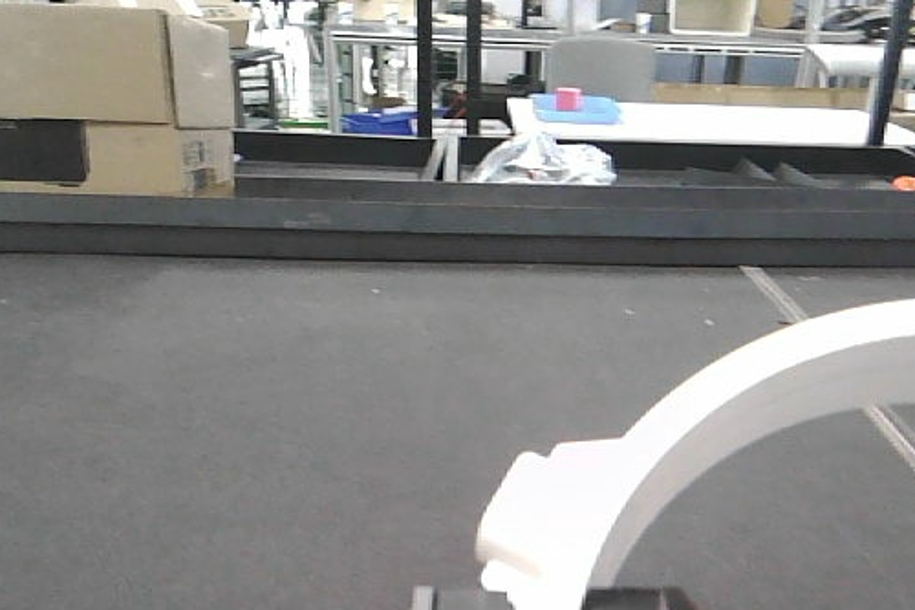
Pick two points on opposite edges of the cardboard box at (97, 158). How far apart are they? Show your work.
Real size ≈ 8.4 cm
Edges: (97, 193), (98, 124)
Apparent size = √((98 − 97)² + (193 − 124)²) = 69 px
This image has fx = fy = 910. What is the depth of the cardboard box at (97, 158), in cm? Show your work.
Depth = focal length × real size ÷ apparent size = 910 × 8.4 ÷ 69 = 110.8 cm
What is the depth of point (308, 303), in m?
1.04
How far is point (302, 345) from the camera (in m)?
0.93
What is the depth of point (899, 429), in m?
0.81
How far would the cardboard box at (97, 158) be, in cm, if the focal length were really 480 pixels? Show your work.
Depth = focal length × real size ÷ apparent size = 480 × 8.4 ÷ 69 = 58.4 cm
